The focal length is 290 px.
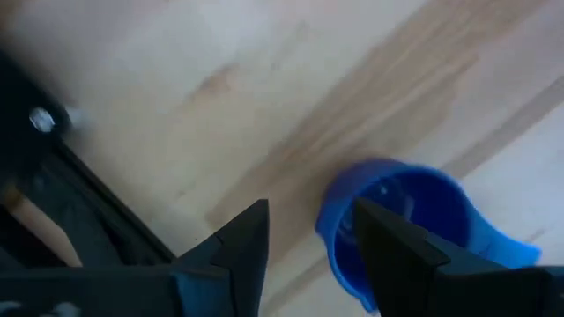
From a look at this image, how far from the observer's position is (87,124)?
184 mm

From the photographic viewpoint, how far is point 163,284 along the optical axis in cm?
3.5

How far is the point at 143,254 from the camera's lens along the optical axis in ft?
0.621

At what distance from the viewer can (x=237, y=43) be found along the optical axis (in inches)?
7.25

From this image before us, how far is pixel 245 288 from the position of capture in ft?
0.226

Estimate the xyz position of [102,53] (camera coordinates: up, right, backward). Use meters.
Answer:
(0.067, -0.113, -0.175)

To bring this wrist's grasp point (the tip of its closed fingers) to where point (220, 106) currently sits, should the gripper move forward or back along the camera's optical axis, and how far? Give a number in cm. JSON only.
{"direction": "forward", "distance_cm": 8.3}

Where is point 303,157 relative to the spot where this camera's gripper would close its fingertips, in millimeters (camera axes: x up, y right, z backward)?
(22, 4, -99)

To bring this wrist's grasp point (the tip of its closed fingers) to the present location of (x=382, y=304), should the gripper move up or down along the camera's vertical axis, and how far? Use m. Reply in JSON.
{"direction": "down", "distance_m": 0.023}

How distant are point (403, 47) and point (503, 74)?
3.35 inches

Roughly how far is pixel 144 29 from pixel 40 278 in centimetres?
17.9

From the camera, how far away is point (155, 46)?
0.178 metres

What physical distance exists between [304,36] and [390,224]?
0.488ft

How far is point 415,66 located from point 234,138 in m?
0.139

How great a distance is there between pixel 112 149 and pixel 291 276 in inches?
6.42

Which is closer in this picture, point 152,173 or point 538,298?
point 538,298

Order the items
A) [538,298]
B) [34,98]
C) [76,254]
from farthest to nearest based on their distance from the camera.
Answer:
[76,254], [34,98], [538,298]

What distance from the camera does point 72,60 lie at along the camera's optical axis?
174mm

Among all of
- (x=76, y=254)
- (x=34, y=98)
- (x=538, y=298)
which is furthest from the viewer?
(x=76, y=254)

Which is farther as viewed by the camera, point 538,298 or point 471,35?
point 471,35

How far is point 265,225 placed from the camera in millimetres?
90

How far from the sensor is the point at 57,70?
0.570 ft

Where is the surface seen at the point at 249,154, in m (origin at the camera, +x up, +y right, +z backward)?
(0.005, -0.024, -0.203)

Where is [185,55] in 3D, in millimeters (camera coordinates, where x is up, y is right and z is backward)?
(68, -63, -182)

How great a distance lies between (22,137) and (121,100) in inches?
2.24

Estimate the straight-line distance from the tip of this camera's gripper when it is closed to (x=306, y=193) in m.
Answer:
0.107
